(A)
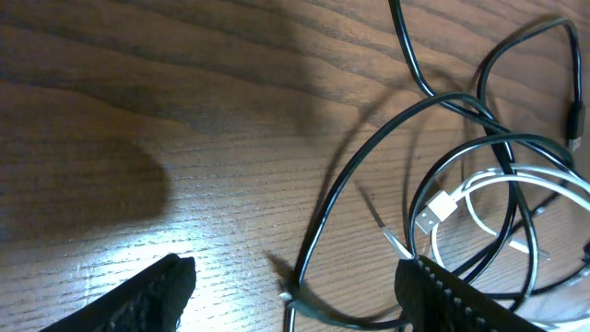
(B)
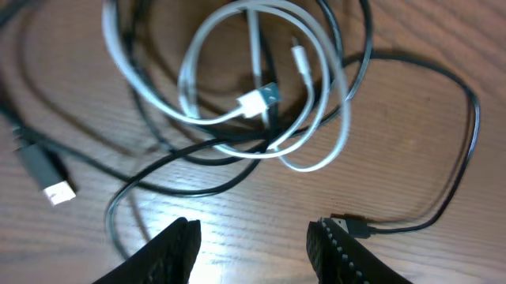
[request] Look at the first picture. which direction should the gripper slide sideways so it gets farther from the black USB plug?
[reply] left
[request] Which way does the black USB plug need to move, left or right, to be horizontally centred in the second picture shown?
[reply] right
